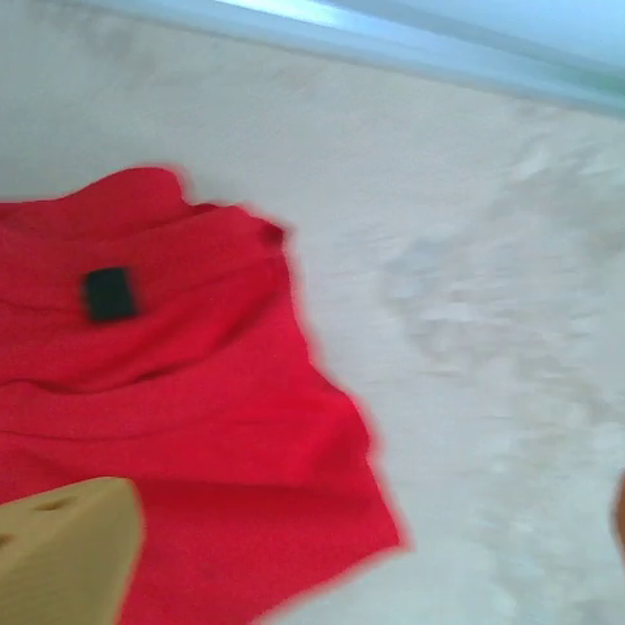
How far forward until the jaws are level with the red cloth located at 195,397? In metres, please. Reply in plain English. Moving straight along its axis, the tool tip reaches the level of the red cloth located at 195,397 after 0.073 metres.
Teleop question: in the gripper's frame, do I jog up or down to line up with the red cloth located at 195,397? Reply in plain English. In the end effector's frame, the vertical direction toward the red cloth located at 195,397 is down.
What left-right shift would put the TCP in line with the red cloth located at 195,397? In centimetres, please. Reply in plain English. The left/right gap between the gripper fingers and the red cloth located at 195,397 measures 6.0 centimetres to the left.
